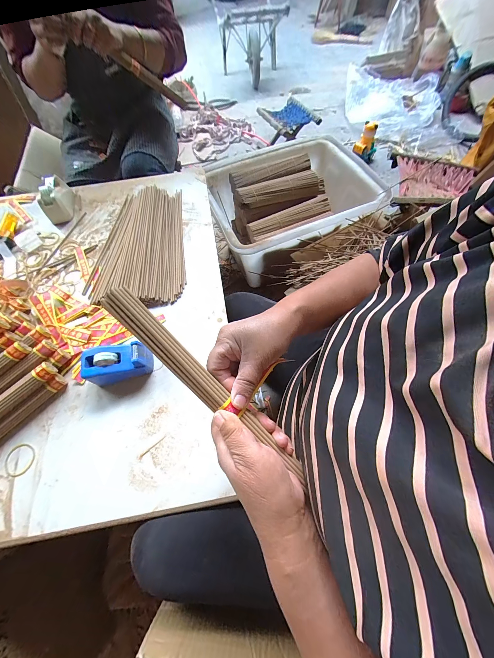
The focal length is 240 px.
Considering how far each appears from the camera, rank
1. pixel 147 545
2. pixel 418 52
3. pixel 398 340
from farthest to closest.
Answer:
1. pixel 418 52
2. pixel 147 545
3. pixel 398 340

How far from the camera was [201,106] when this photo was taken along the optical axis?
65.09 inches

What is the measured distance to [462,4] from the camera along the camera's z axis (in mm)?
1376

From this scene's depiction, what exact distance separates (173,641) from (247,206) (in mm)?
1010

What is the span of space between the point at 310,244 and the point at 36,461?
2.700 ft

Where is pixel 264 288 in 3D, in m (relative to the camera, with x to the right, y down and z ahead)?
(0.074, -0.166, 0.975)

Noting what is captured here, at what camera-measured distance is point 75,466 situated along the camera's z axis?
0.362m

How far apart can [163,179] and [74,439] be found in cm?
65.6

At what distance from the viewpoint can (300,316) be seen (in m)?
0.261

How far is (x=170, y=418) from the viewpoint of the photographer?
387 mm

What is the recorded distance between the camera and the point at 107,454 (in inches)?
14.51

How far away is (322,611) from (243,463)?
11.2 cm

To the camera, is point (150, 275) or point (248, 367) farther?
point (150, 275)

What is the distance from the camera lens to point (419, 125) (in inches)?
53.58

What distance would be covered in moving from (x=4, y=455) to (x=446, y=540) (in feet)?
1.806

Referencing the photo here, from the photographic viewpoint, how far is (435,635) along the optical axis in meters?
0.117

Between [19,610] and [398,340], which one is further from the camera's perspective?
[19,610]

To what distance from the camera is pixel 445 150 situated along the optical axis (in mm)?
1294

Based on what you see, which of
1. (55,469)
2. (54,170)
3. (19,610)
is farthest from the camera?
(54,170)

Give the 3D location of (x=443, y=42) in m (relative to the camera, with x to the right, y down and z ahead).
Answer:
(1.336, -1.948, 1.604)

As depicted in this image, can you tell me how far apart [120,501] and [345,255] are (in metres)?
0.784

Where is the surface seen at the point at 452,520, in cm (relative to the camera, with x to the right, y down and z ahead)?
(10.0, 9.4, 11.5)

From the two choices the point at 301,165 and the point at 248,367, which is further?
the point at 301,165
